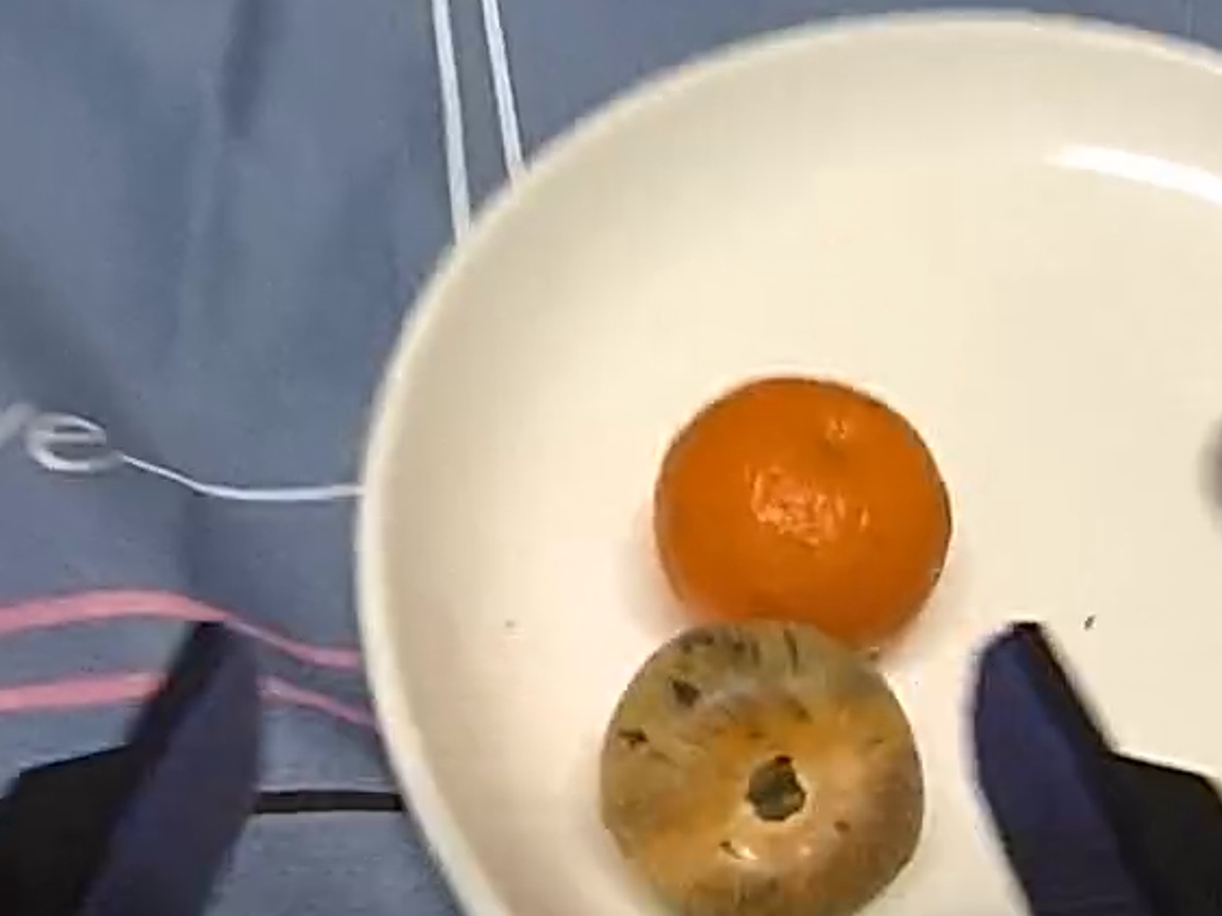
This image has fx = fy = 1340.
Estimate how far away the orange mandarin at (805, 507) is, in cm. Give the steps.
Physical span ≈ 4.5 cm
Endpoints: (657, 482), (952, 533)
Span in the image = sqrt((952 - 657)^2 + (533 - 482)^2) = 299 px
Depth = focal length * physical span / span in the image = 1340 * 4.5 / 299 = 20.2 cm
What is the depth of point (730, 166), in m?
0.269
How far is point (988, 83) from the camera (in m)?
0.285
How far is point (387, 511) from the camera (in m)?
0.196
